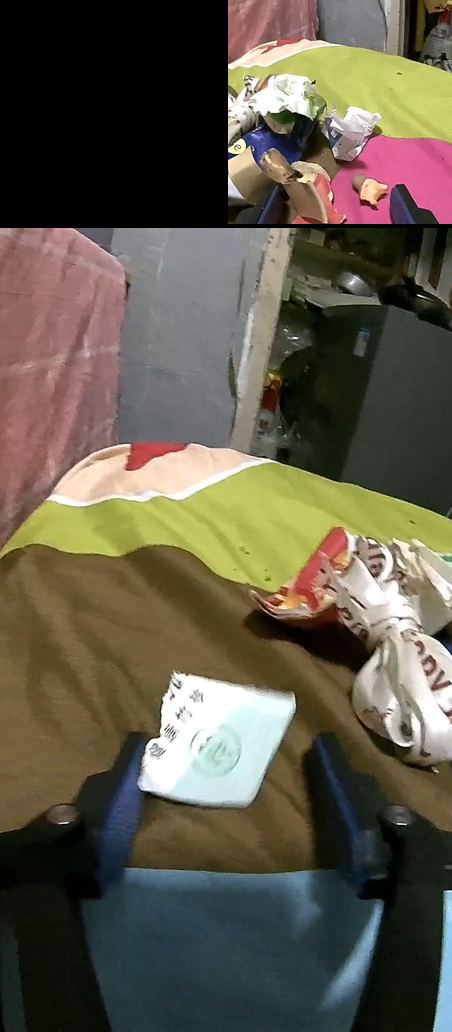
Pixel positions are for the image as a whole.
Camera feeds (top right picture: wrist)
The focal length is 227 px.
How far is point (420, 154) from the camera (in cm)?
15.7
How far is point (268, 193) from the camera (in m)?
0.106
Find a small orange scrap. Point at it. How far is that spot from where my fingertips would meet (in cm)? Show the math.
Where the fingertips would meet: at (334, 191), depth ~ 12.9 cm
Small orange scrap: at (372, 191), depth ~ 12.8 cm
Ahead = object depth - fingertip depth = 12.8 - 12.9 = -0.1 cm
Right of the fingertips ~ 2.2 cm
Down from the fingertips ~ 0.0 cm
Total distance = sqrt(ahead**2 + right**2 + down**2) = sqrt((-0.1)**2 + 2.2**2 + 0.0**2) = 2.2 cm
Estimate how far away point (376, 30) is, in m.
0.647
